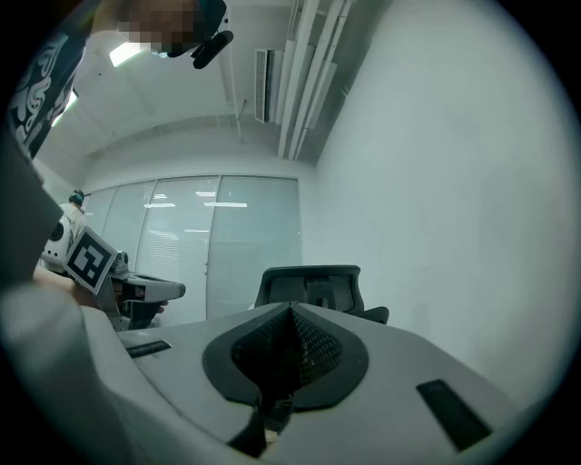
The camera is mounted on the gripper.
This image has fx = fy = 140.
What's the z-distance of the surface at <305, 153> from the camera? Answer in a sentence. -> From the lens, the surface at <305, 153> is about 2.05 m away.
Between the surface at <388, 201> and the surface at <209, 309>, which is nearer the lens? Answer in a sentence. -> Of the surface at <209, 309> and the surface at <388, 201>, the camera is closer to the surface at <388, 201>.
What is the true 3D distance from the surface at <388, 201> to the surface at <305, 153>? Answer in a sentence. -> A string stretched from the surface at <388, 201> to the surface at <305, 153> would measure 1.79 m.
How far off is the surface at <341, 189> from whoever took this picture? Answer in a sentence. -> From the lens, the surface at <341, 189> is about 1.22 m away.
